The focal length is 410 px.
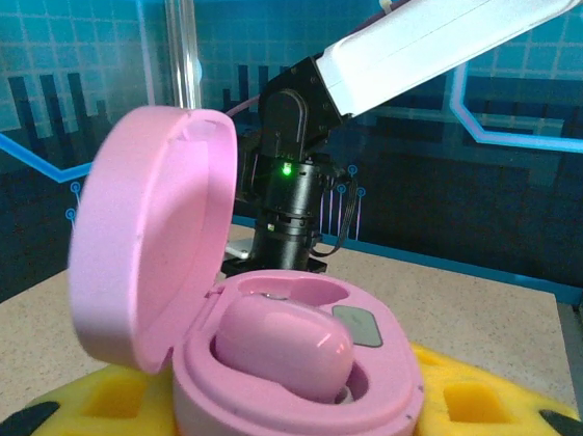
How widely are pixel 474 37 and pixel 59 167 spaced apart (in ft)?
1.929

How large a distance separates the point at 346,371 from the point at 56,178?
662mm

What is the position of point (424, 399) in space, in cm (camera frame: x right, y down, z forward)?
(2.3, 3.1, 6.8)

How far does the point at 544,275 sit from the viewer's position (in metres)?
0.632

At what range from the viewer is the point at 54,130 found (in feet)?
1.950

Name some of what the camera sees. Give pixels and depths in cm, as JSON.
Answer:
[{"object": "pink earbud", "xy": [283, 347], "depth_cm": 6.3}, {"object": "open pink charging case", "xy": [301, 393], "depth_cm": 6.3}]

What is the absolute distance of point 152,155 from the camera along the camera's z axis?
0.061 meters

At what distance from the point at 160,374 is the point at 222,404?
2.2 cm

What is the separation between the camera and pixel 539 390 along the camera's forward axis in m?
0.420

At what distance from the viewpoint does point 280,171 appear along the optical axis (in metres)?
0.356

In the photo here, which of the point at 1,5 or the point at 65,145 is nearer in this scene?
the point at 1,5

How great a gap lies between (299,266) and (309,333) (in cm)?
31.5

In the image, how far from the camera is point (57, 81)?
1.919 feet

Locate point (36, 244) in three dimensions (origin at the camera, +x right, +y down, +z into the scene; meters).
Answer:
(-0.381, 0.040, 0.599)

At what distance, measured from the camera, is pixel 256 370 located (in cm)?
6.4

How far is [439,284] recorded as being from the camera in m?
0.607

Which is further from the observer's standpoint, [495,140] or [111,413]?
[495,140]

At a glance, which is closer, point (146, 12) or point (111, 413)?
point (111, 413)
